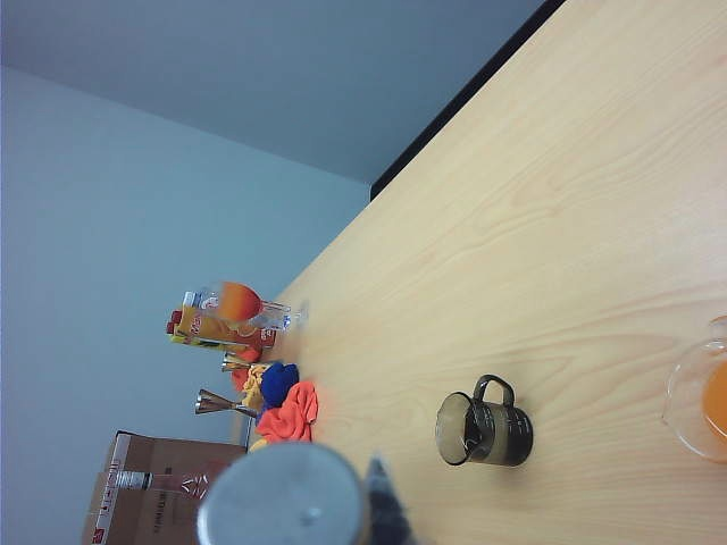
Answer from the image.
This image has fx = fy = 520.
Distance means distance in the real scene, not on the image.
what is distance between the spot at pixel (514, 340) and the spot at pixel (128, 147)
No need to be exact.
2.2 m
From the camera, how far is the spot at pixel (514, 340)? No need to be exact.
0.5 m
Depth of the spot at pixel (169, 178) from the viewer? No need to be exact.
2.3 m
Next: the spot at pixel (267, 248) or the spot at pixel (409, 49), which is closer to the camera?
The spot at pixel (409, 49)
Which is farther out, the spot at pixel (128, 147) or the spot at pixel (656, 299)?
The spot at pixel (128, 147)
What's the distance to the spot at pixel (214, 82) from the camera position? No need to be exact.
2.2 m
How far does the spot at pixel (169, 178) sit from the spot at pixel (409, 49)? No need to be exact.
1.2 m
